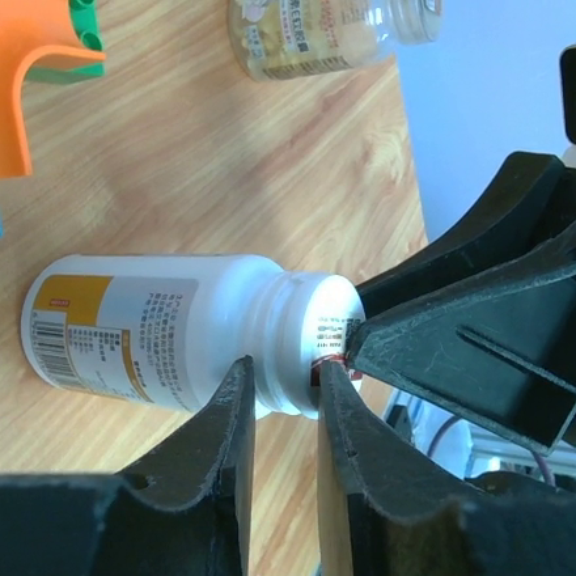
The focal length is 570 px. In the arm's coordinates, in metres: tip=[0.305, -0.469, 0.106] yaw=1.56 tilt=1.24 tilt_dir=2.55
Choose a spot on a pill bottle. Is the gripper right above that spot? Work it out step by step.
Pill bottle: at (142, 324)
Spot straight below the gripper: (287, 372)
Offset right in the image ≈ -0.011 m
Offset up in the image ≈ 0.012 m
Image right, in the arm's axes = (cos(yaw), sin(yaw)) = (cos(1.56), sin(1.56)) = (0.011, 1.000)
Image up, in the arm's axes = (-sin(yaw), cos(yaw)) = (-1.000, 0.011)
Move = offset right · image right + offset up · image up = -0.011 · (0.011, 1.000) + 0.012 · (-1.000, 0.011) = (-0.012, -0.011) m
Target = tip + move = (0.305, -0.469) + (-0.012, -0.011) = (0.293, -0.480) m
Length of the move = √((-0.012)² + (-0.011)²) = 0.016 m
Lined up (within 0.02 m)? 0.016 < 0.02, so yes
